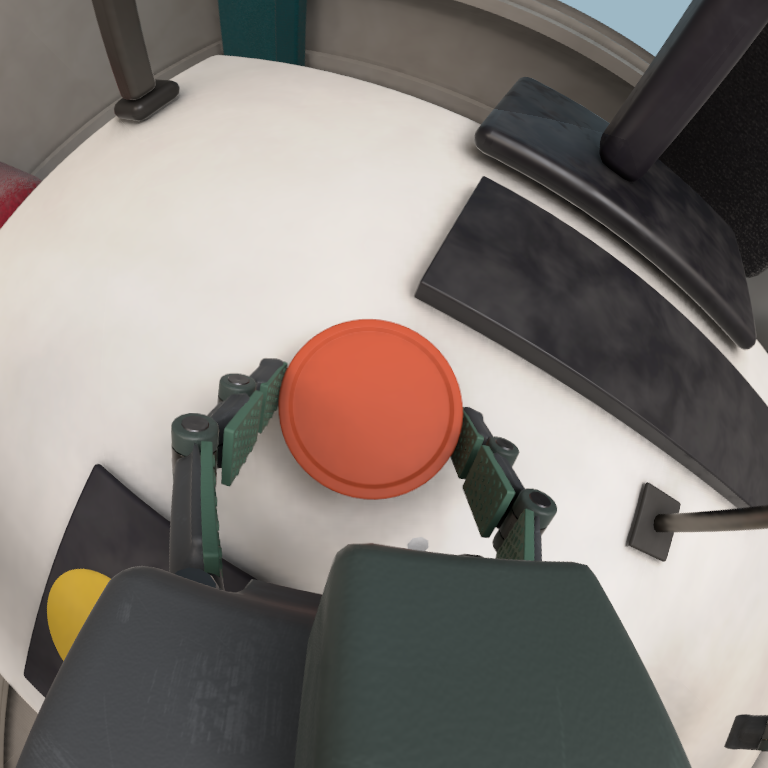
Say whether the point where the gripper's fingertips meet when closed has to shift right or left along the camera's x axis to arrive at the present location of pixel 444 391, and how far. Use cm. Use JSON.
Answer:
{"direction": "right", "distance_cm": 3.7}

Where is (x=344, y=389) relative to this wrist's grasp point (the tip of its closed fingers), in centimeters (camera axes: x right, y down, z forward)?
(-1.2, -1.4, 0.1)

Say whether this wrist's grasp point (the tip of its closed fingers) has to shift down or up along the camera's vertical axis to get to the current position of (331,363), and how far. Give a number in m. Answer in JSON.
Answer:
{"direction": "up", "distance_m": 0.027}

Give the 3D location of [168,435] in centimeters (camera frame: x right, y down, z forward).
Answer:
(-14.0, 3.3, 20.3)

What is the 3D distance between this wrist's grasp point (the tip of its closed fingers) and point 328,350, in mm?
40

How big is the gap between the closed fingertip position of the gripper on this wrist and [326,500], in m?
0.070

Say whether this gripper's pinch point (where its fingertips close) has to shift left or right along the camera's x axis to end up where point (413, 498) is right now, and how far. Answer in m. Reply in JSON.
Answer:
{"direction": "right", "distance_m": 0.025}

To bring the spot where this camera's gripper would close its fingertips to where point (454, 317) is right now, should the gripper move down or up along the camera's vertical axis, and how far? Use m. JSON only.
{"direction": "up", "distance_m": 0.065}

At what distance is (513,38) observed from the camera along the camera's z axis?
1.072 m

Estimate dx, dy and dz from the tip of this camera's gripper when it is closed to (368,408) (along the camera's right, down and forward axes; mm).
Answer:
(0, -5, 0)

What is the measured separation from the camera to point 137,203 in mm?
253

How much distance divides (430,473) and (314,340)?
0.086 meters

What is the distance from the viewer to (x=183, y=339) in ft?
0.734

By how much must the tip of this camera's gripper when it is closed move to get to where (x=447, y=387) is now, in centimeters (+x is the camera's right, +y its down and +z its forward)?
(3.9, -1.5, 0.8)

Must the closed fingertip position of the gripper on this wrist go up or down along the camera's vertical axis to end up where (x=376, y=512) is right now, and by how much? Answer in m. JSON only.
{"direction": "down", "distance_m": 0.061}

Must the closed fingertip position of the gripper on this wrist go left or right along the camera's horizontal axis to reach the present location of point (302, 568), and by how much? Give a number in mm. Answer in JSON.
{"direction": "left", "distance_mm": 42}

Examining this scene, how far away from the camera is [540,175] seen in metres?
0.296

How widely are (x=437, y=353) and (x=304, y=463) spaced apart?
86 mm

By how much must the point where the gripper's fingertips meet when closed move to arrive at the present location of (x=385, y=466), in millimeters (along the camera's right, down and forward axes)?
(8, 21, -7)

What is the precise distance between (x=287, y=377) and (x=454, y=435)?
8.5 centimetres
